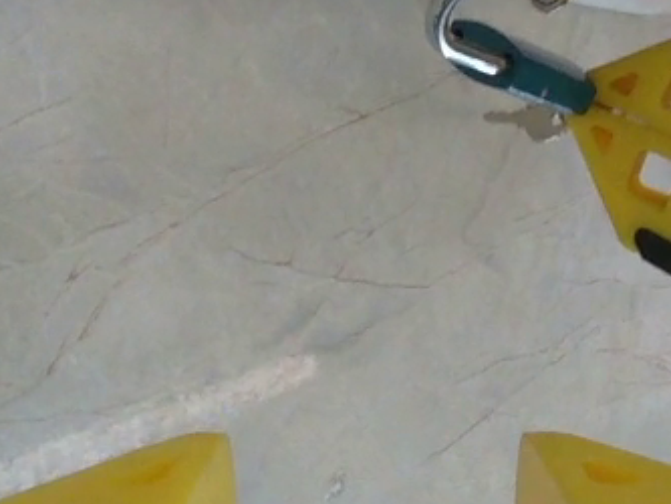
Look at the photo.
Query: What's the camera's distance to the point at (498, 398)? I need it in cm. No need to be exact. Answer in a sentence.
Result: The point at (498, 398) is at a depth of 24 centimeters.
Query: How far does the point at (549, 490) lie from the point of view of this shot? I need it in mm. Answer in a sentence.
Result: In this image, the depth of the point at (549, 490) is roughly 80 millimeters.
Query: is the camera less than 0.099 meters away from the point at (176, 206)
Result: nope
